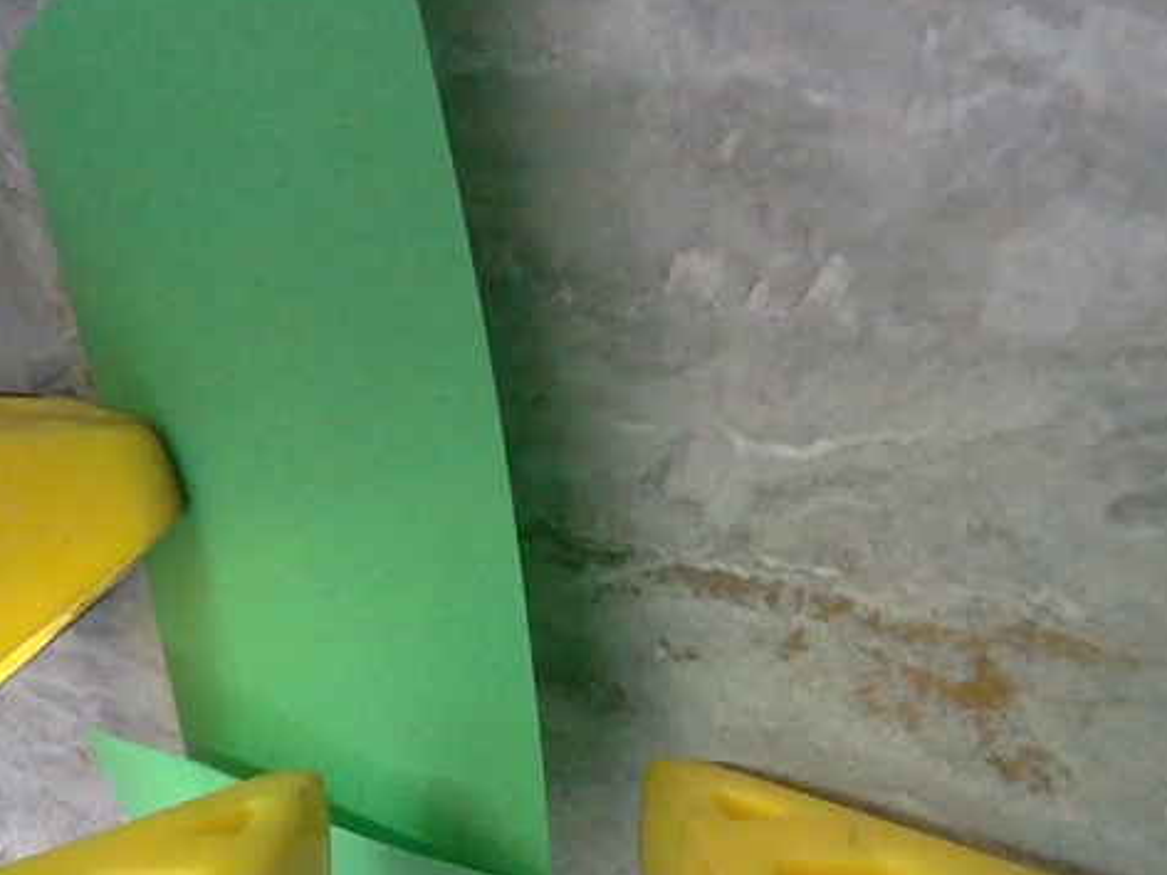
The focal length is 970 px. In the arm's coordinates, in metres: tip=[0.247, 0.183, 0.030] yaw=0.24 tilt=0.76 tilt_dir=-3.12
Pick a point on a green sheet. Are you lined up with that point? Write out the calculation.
Green sheet: at (228, 105)
Spot straight below the gripper: (551, 764)
Offset right in the image ≈ -0.045 m
Offset up in the image ≈ 0.068 m
Image right, in the arm's axes = (cos(yaw), sin(yaw)) = (cos(0.24), sin(0.24)) = (0.971, 0.238)
Image up, in the arm's axes = (-sin(yaw), cos(yaw)) = (-0.238, 0.971)
Move = offset right × image right + offset up × image up = -0.045 × (0.971, 0.238) + 0.068 × (-0.238, 0.971) = (-0.060, 0.055) m
Target = tip + move = (0.247, 0.183) + (-0.060, 0.055) = (0.187, 0.238) m
Distance to move = √((-0.060)² + 0.055²) = 0.081 m
Lined up (within 0.02 m)? 0.081 ≥ 0.02, so no
